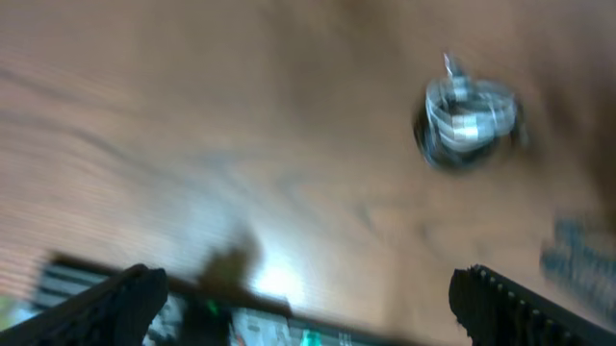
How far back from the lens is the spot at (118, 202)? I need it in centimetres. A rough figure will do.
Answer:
39
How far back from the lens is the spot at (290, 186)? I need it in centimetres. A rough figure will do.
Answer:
41
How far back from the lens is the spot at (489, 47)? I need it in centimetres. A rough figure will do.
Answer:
44
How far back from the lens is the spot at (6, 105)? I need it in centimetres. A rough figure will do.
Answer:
37
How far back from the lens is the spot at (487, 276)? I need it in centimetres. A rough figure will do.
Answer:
8
